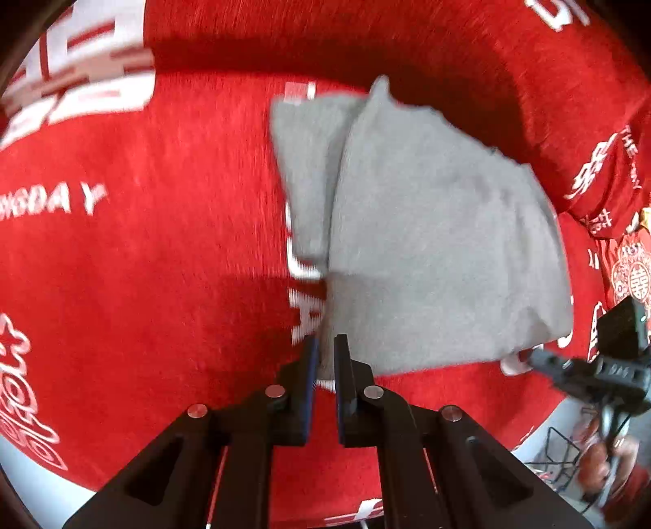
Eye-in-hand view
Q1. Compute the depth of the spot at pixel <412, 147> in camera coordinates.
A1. 213 millimetres

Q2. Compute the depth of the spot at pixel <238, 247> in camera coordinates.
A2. 159 millimetres

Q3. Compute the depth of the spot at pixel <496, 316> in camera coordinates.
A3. 203 millimetres

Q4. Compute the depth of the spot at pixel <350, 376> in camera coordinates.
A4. 87 millimetres

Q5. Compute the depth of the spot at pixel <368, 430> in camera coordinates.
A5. 65 millimetres

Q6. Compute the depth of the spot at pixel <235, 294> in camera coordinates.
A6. 154 millimetres

